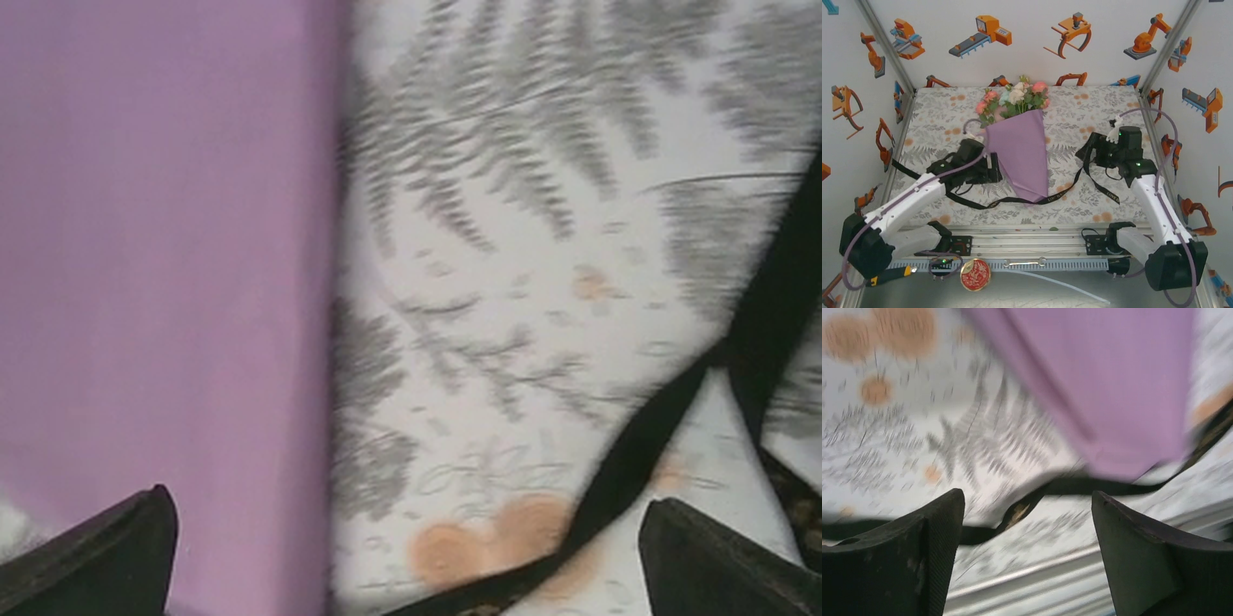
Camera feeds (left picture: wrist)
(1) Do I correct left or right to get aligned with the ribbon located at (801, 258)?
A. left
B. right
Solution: B.
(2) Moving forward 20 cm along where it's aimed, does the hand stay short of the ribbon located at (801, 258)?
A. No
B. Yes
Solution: A.
